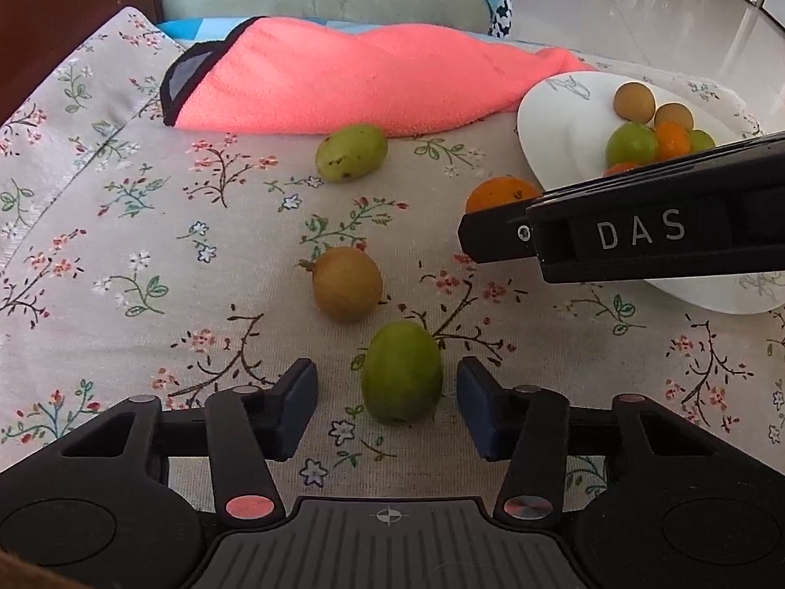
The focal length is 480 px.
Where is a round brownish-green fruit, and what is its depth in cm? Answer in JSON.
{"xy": [402, 370], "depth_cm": 14.8}
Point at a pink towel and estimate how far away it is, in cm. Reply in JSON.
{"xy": [278, 74], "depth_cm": 25.8}
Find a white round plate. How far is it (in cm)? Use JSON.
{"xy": [568, 120], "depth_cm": 27.2}
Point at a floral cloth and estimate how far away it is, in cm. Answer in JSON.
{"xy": [109, 255], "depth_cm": 19.8}
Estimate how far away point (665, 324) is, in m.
0.189
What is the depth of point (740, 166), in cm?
5.9
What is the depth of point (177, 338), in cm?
17.5
